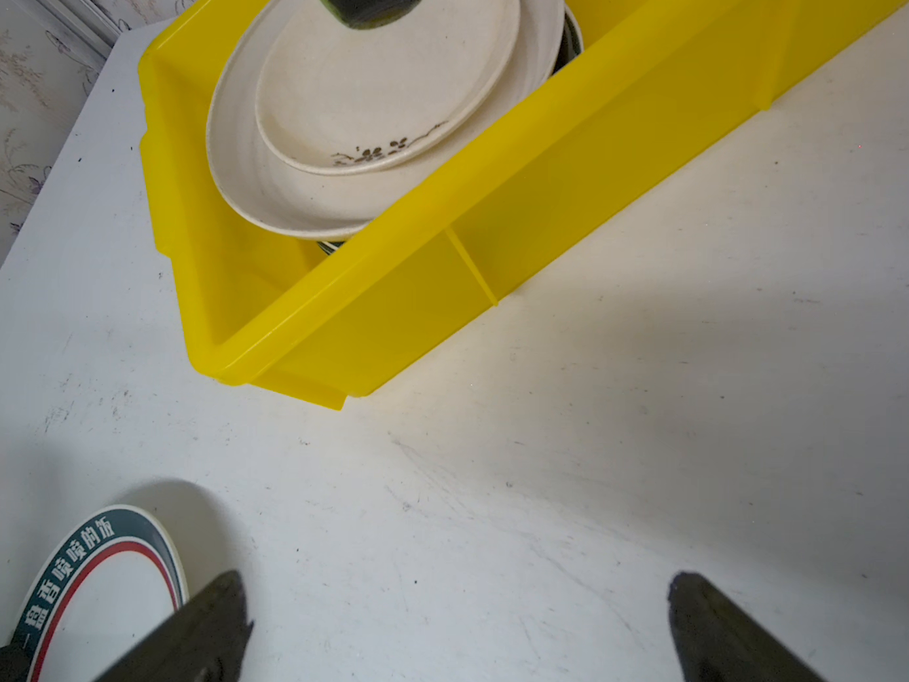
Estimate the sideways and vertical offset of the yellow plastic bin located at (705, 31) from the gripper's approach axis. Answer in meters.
0.091 m to the right; 0.110 m up
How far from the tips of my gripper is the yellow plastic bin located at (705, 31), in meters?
0.188 m
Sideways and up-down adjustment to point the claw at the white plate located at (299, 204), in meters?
0.080 m to the left; 0.044 m up
